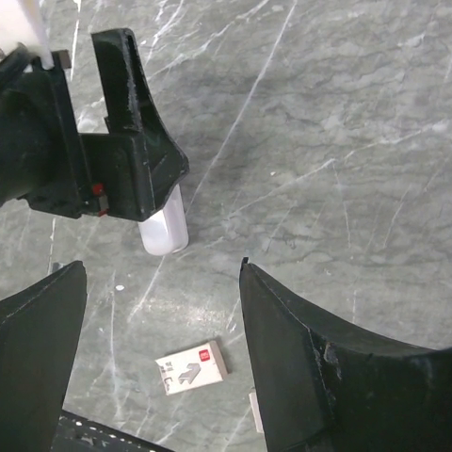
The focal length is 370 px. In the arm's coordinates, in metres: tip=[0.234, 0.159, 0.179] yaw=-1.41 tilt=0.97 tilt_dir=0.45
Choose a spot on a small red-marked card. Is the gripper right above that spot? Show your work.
Small red-marked card: pixel (190, 367)
Going straight down, the gripper lands at: (251, 253)
Error right in the image ≈ -0.047 m
Error up in the image ≈ -0.094 m
Image right, in the arm's axes = (cos(yaw), sin(yaw)) = (cos(-1.41), sin(-1.41)) = (0.160, -0.987)
Image up, in the arm's axes = (-sin(yaw), cos(yaw)) = (0.987, 0.160)
Move = error right * image right + error up * image up = -0.047 * (0.160, -0.987) + (-0.094) * (0.987, 0.160) = (-0.100, 0.031) m
Target = tip + move = (0.234, 0.159) + (-0.100, 0.031) = (0.134, 0.190) m
Distance to move = sqrt((-0.100)^2 + 0.031^2) = 0.105 m
Lined up (within 0.02 m)? 0.105 >= 0.02, so no
